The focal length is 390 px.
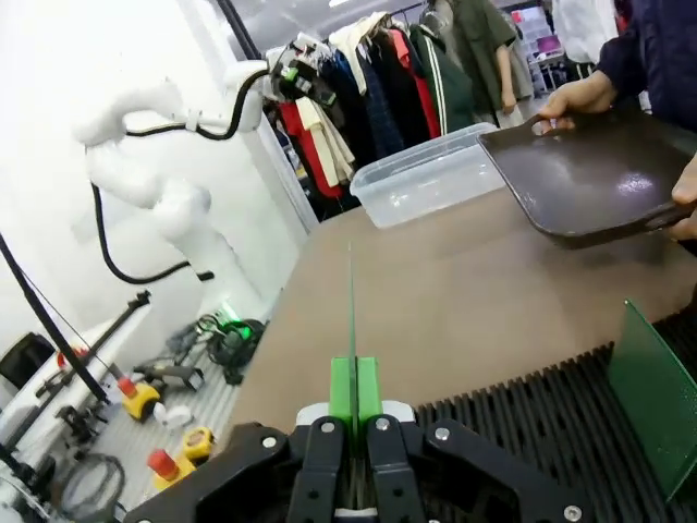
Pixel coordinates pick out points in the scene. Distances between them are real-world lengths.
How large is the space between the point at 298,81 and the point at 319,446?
2.570 feet

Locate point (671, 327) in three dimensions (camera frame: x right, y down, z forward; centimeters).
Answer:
(27.9, 4.9, 25.6)

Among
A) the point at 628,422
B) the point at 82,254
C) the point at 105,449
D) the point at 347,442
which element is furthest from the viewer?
the point at 82,254

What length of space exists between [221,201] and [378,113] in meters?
0.92

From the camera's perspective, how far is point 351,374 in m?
0.14

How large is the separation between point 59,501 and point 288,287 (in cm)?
72.2

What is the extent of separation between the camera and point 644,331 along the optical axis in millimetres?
197

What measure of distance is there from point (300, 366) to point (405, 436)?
1.318 ft

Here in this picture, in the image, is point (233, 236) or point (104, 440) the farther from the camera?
point (233, 236)

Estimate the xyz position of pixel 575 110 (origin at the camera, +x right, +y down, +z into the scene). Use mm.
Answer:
(375, -266, 538)

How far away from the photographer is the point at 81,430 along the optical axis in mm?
739

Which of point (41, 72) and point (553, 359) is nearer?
point (553, 359)

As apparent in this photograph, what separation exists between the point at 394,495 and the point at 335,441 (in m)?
0.03

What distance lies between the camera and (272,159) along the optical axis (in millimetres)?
2111

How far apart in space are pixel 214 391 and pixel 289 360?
0.37 meters

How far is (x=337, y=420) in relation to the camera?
11.2cm

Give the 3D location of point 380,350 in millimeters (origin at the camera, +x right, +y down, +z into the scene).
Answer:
(37, 93, 453)

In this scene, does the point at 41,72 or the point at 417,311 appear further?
the point at 41,72

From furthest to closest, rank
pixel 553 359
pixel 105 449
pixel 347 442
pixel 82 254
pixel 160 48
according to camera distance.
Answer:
pixel 82 254
pixel 160 48
pixel 105 449
pixel 553 359
pixel 347 442

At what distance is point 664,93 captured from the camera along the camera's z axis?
0.37 meters

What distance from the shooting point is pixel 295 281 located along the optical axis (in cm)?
75.5

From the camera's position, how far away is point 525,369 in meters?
0.33

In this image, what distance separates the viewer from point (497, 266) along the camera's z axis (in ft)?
1.65
